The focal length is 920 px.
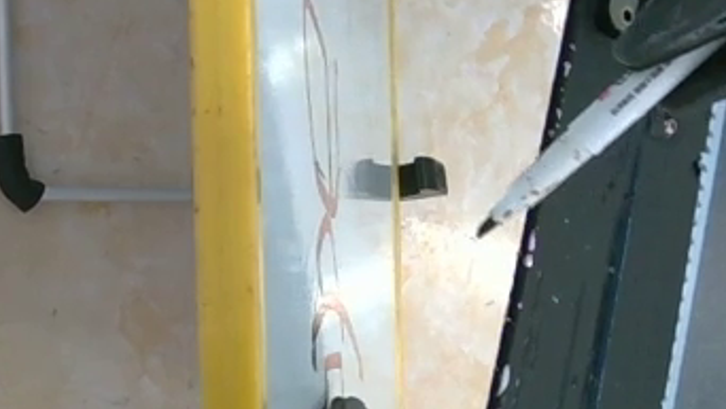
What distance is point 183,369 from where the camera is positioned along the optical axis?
0.332 metres

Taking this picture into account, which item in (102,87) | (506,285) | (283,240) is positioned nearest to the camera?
(283,240)

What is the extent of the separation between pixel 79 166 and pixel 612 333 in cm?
28.7

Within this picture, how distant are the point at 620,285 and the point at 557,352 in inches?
2.19

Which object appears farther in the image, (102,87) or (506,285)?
(506,285)

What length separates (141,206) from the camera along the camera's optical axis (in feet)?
1.075

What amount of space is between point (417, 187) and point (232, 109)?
0.894ft

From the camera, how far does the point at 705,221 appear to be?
20.91 inches

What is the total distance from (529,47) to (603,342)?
15.2cm

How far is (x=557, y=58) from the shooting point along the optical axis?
47.3cm

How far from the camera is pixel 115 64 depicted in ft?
1.074

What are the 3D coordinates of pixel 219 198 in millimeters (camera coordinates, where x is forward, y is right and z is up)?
(89, -14, 1)

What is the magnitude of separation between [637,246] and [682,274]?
1.62 inches

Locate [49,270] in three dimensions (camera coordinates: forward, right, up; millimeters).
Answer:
(305, -107, -22)

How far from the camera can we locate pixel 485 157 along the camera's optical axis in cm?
43.6

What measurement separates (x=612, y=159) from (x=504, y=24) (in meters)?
0.095

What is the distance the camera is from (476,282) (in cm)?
42.8

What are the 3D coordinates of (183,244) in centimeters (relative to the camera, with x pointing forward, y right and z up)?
(33.7, -6.7, -1.5)

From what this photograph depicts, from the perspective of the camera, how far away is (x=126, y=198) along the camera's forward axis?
12.73 inches

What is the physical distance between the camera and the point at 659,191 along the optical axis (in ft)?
1.666

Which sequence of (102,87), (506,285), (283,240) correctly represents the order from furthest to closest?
(506,285) → (102,87) → (283,240)

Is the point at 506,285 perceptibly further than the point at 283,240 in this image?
Yes
